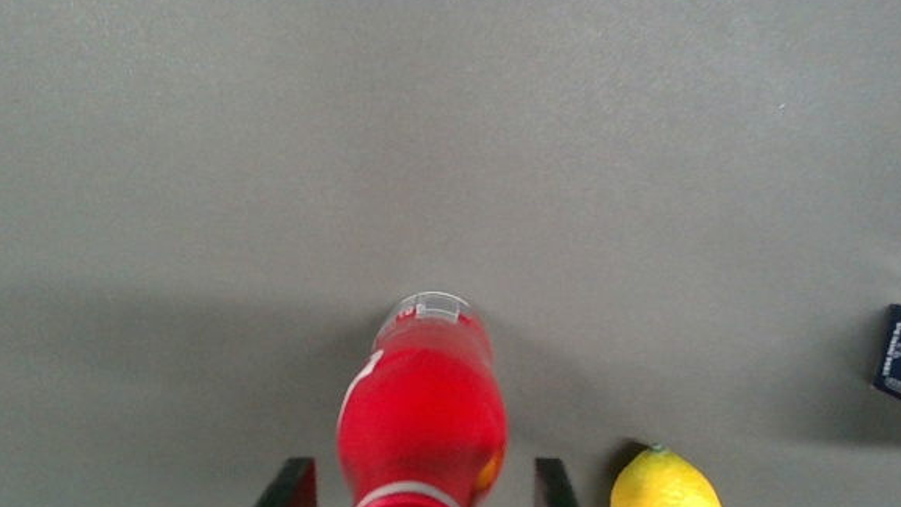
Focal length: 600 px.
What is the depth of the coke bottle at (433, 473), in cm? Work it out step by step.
Physical size ≈ 4.1 cm
Opposite edges: (341, 469), (497, 477)
Apparent size = √((497 - 341)² + (477 - 469)²) = 156 px
Distance = focal length · physical size / apparent size = 600 · 4.1 / 156 = 15.8 cm
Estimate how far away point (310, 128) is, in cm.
27.1
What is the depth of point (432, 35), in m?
0.27
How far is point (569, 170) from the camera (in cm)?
27.6
